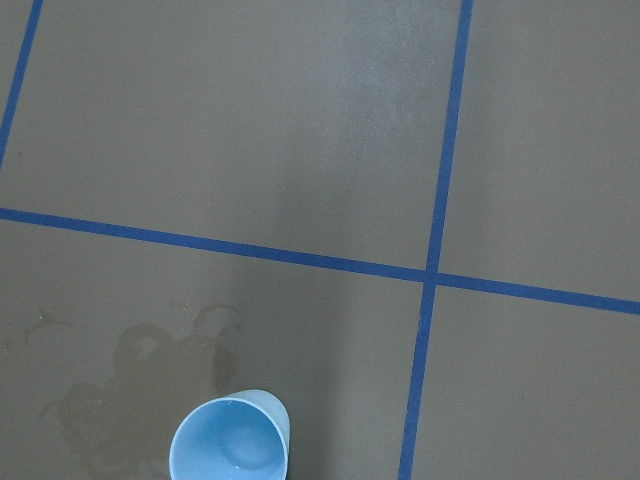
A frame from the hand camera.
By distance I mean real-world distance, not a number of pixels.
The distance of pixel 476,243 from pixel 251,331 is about 20.1cm.
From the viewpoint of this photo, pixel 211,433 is 35.3cm away.
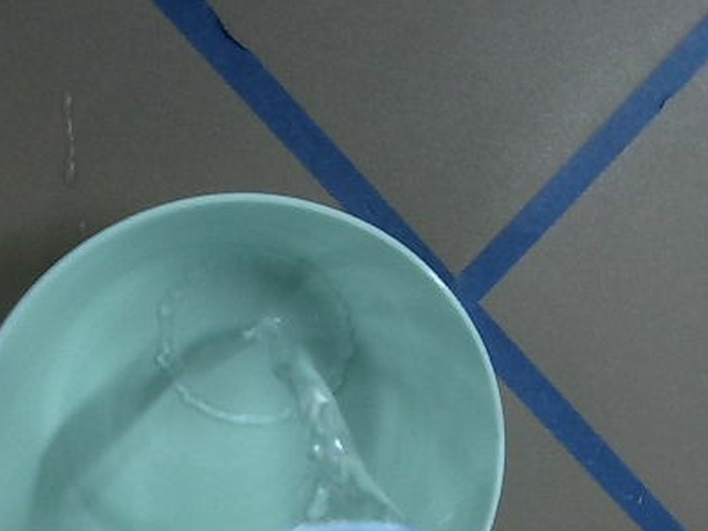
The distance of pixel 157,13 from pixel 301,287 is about 7.7cm.
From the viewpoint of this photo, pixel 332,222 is 18.4cm away.
